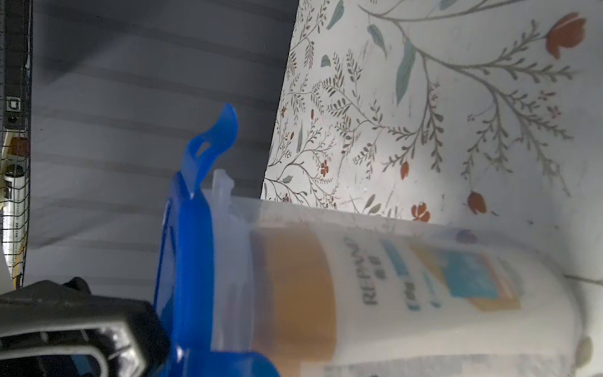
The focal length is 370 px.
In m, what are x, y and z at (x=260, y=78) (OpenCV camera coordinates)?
(-0.062, -0.146, 0.523)

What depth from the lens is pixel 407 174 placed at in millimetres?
242

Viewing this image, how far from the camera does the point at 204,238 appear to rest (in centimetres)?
9.5

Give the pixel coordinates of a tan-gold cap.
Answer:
(295, 293)

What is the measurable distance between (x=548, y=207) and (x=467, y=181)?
0.042 m

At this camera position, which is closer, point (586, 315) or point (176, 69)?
point (586, 315)

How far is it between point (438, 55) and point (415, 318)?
0.162 meters

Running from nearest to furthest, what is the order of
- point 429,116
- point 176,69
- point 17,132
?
point 429,116
point 17,132
point 176,69

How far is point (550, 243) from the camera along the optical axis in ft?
0.528

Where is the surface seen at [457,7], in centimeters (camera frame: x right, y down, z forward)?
(8.5, -9.4, 21.8)

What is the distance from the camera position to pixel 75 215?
48.5 centimetres

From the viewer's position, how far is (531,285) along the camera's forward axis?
143 mm

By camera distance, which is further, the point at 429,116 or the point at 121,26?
the point at 121,26

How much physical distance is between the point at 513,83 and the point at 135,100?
17.06 inches

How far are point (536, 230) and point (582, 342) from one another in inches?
1.60

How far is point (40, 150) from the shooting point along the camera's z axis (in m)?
0.444

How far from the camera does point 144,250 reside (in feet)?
1.758

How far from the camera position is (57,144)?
1.476 feet
